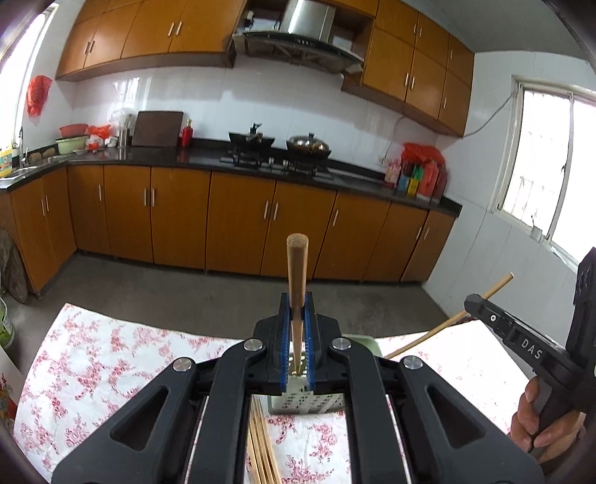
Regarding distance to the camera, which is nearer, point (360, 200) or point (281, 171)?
point (281, 171)

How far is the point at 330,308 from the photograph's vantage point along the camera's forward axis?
4.844 ft

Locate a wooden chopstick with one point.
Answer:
(297, 272)

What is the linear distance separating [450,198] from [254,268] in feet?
5.793

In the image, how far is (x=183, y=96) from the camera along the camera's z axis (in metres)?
1.350

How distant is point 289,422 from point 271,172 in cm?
119.2

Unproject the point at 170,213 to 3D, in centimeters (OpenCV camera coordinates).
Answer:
(-75.7, -16.7, 121.8)

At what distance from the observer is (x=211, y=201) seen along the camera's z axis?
1.241 meters

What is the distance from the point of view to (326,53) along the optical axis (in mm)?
1065

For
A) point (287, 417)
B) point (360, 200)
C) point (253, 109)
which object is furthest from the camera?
point (253, 109)

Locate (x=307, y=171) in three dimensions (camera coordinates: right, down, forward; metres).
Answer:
(0.065, -0.453, 1.423)

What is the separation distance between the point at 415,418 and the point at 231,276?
1.593 meters

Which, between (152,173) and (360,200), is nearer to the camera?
(152,173)

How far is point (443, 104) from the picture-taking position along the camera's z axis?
134.8 cm

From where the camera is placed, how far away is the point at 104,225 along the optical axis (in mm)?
1134

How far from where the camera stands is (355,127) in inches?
67.26

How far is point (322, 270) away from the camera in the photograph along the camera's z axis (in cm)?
161.9

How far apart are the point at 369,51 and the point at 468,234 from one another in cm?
158.6

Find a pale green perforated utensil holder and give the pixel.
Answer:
[298,402]
